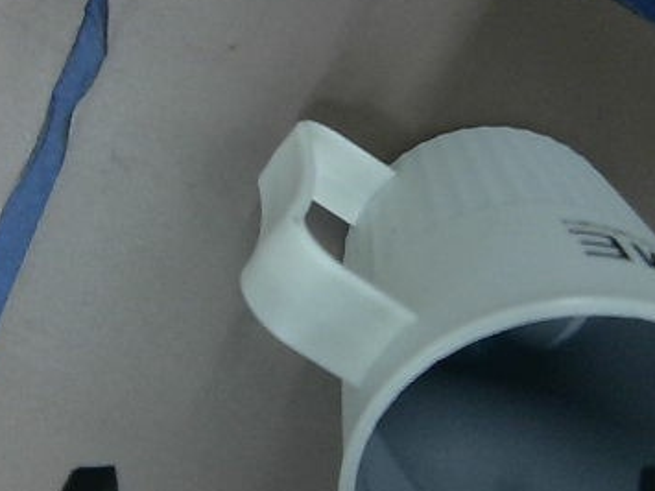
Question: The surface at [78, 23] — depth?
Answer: Estimated at 21.0 centimeters.

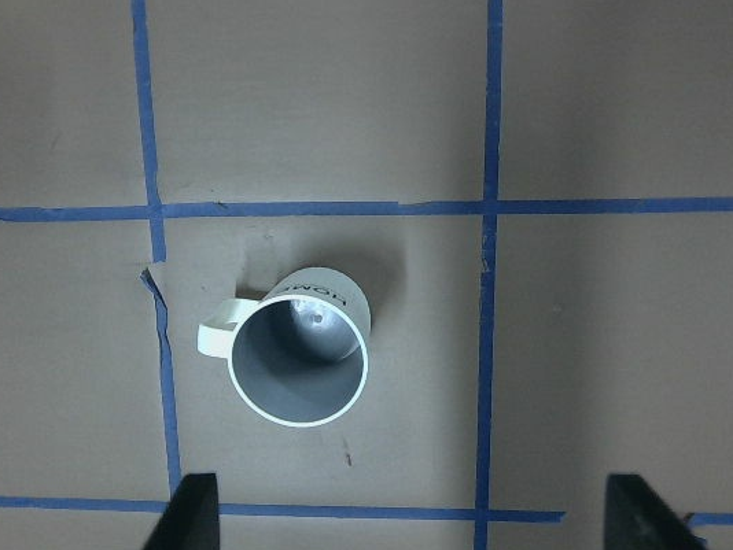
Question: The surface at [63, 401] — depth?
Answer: Estimated at 49.5 centimeters.

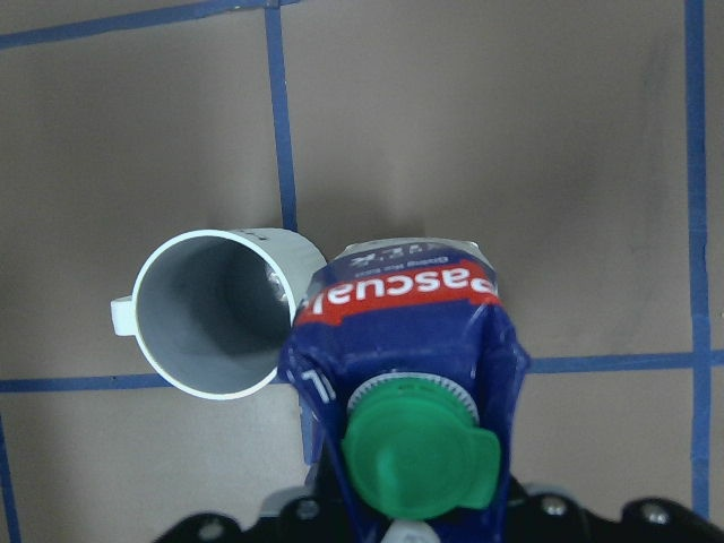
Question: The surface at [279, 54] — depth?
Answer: Estimated at 32.4 centimeters.

